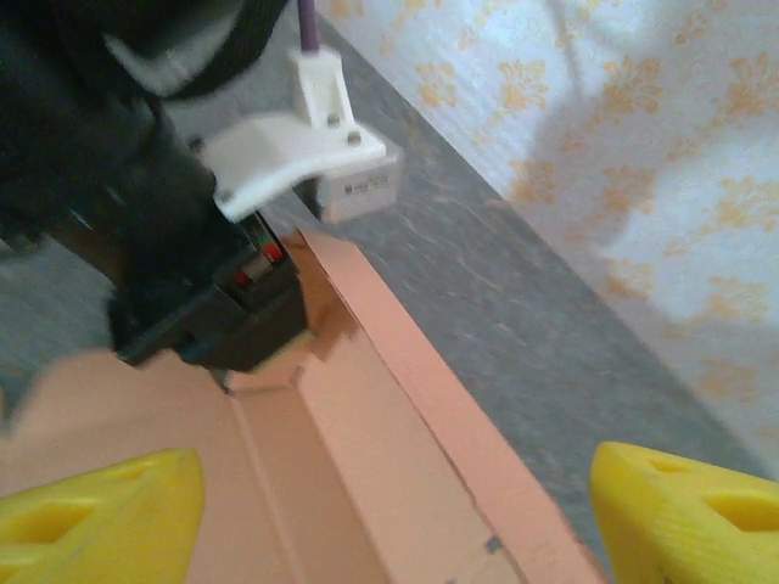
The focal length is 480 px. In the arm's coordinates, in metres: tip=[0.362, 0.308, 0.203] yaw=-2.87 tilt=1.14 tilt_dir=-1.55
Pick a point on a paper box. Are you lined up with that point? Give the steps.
Paper box: at (356, 467)
Where the gripper would land if lowered straight down: (214, 562)
Error right in the image ≈ 0.066 m
Error up in the image ≈ 0.049 m
Image right, in the arm's axes = (cos(yaw), sin(yaw)) = (cos(-2.87), sin(-2.87)) = (-0.963, -0.268)
Image up, in the arm's axes = (-sin(yaw), cos(yaw)) = (0.268, -0.963)
Move = error right × image right + error up × image up = 0.066 × (-0.963, -0.268) + 0.049 × (0.268, -0.963) = (-0.050, -0.065) m
New position = tip + move = (0.362, 0.308) + (-0.050, -0.065) = (0.312, 0.243) m
Distance to move = √((-0.050)² + (-0.065)²) = 0.082 m
Lined up (within 0.02 m)? 0.082 ≥ 0.02, so no
